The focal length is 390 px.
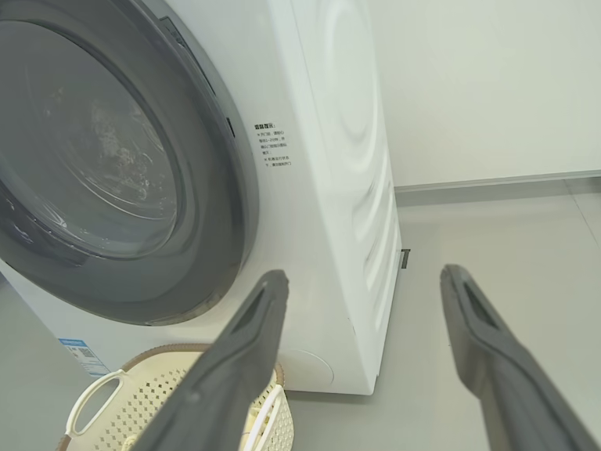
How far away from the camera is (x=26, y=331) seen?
1.104m

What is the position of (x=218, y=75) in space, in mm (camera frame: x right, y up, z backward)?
(-76, 142, -387)

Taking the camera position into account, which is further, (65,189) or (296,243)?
(65,189)

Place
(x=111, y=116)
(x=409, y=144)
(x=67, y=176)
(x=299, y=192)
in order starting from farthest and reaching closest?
1. (x=409, y=144)
2. (x=67, y=176)
3. (x=111, y=116)
4. (x=299, y=192)

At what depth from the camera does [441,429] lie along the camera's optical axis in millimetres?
548

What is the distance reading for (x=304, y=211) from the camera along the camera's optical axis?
44.2 cm

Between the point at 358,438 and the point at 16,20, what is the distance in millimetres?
659

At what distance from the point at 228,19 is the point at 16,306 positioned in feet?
3.971

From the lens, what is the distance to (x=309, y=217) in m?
0.445

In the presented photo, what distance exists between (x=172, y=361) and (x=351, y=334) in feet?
1.027

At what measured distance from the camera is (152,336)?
677 millimetres

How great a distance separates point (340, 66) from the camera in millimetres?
492

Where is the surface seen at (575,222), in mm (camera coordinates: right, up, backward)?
(662, 7, -855)

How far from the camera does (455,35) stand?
0.848 meters

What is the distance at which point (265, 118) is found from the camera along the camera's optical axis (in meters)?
0.396

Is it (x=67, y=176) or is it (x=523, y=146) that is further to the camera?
(x=523, y=146)

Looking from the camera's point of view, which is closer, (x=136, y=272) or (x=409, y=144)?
(x=136, y=272)

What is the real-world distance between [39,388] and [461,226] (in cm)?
101.8

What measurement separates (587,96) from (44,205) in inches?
42.75

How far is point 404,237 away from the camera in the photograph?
1.001 m

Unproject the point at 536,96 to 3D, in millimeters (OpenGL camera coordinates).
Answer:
(561, 311, -860)

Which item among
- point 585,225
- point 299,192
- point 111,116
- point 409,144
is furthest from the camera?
point 409,144

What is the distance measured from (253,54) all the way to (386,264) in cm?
46.6
